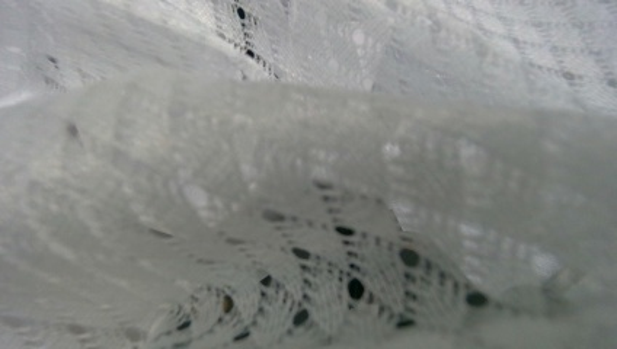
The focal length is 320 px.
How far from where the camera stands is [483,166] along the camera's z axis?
0.186m

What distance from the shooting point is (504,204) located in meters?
0.181

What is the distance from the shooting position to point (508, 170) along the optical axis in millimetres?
186
